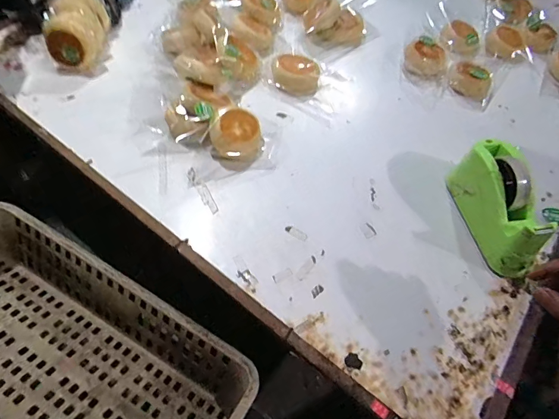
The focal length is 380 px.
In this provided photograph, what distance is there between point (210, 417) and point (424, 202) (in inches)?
20.52

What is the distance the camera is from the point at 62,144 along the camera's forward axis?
0.699 meters

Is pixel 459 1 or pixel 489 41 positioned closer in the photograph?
pixel 489 41

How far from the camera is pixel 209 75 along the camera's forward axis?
69.7 cm

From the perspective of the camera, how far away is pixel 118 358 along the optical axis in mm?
722

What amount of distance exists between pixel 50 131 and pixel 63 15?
9.85 inches

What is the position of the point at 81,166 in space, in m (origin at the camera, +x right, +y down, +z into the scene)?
(-0.336, -0.075, 0.673)

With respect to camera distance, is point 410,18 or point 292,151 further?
point 410,18

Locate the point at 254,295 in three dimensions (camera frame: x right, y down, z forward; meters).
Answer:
(-0.034, 0.122, 0.561)

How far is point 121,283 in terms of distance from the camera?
692 millimetres

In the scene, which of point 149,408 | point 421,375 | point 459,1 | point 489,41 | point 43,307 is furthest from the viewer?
point 459,1

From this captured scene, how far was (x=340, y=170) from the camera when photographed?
0.686m

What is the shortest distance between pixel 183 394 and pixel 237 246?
30.4 centimetres

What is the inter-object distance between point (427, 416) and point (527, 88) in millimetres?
706

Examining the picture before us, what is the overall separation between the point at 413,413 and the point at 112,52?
888 millimetres

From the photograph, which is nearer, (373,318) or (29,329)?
(373,318)

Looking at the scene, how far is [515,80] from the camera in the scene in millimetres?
808

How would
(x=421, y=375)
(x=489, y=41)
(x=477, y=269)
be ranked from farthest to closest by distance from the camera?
(x=489, y=41), (x=477, y=269), (x=421, y=375)

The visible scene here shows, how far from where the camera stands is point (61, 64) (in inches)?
31.76

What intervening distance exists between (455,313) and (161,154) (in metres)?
0.546

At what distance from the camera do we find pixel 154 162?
2.244ft

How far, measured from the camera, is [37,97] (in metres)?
0.778

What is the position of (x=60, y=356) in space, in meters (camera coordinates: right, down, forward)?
(-0.381, 0.256, 0.704)
